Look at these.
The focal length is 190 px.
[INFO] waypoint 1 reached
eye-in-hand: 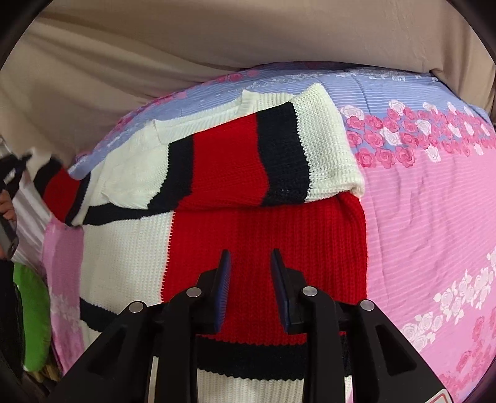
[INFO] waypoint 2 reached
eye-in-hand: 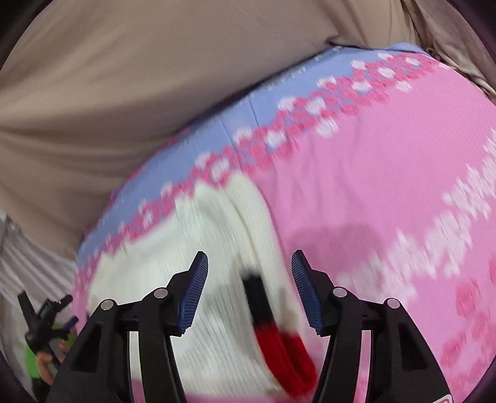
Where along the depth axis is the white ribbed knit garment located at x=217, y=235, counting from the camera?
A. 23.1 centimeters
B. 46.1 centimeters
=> A. 23.1 centimeters
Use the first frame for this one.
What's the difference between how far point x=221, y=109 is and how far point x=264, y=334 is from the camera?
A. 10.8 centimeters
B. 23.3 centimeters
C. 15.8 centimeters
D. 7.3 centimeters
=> C. 15.8 centimeters
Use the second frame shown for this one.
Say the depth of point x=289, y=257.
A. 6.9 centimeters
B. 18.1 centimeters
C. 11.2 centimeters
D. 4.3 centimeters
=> B. 18.1 centimeters
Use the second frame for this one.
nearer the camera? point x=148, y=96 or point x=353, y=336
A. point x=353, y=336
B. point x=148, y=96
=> A. point x=353, y=336
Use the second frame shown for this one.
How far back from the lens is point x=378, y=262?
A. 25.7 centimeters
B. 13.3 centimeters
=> B. 13.3 centimeters
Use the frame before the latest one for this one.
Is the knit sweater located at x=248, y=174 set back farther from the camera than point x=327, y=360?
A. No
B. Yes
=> B. Yes
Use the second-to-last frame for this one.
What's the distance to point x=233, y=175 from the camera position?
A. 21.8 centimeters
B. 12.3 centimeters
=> A. 21.8 centimeters
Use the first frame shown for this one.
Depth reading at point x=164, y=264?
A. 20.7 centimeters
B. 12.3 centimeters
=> A. 20.7 centimeters
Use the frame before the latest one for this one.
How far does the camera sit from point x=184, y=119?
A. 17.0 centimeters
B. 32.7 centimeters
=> B. 32.7 centimeters
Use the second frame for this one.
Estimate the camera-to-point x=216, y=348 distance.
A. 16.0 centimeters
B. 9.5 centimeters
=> A. 16.0 centimeters
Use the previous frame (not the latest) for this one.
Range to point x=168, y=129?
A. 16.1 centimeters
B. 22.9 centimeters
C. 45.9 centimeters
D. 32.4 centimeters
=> D. 32.4 centimeters
